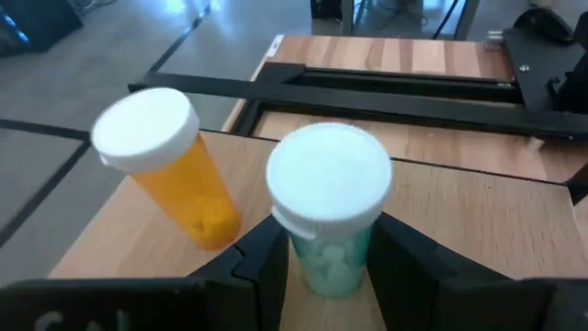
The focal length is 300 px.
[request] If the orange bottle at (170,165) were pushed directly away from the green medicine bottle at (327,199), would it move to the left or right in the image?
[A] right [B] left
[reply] B
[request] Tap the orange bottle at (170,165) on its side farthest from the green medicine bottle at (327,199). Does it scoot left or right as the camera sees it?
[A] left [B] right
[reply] B
